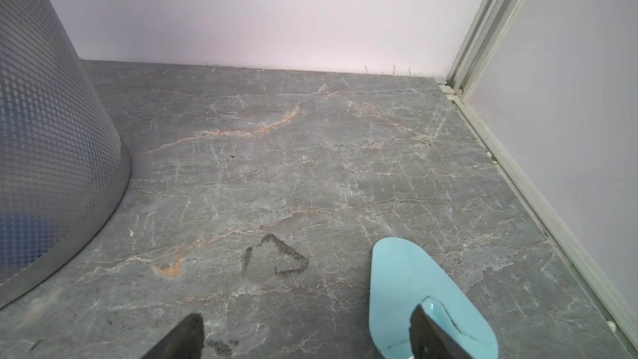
Q: State the lateral offset of the pale blue blade with respect to the gripper tips. I need it in inches. Return JSON. Use signs: + is right.
A: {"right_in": 2.8}
Q: Compute the distance along the gripper's forward axis from the finger tips to the pale blue blade. I need it in inches. Return JSON.
A: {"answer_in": 2.2}
